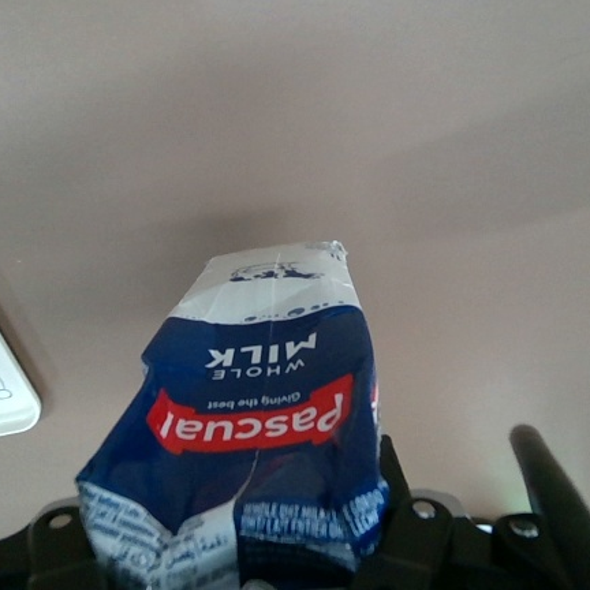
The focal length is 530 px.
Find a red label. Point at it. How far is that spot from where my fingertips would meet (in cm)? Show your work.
Where the fingertips would meet: pixel (262, 456), depth ~ 16.4 cm
Red label: pixel (182, 429), depth ~ 12.8 cm
Forward = object depth - fingertip depth = 12.8 - 16.4 = -3.6 cm
Right of the fingertips ~ -1.7 cm
Down from the fingertips ~ -2.0 cm
Straight-line distance = sqrt(forward**2 + right**2 + down**2) = sqrt((-3.6)**2 + (-1.7)**2 + (-2.0)**2) = 4.5 cm
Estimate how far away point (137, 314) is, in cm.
48.7
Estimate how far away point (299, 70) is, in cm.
38.8
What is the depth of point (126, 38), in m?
0.378
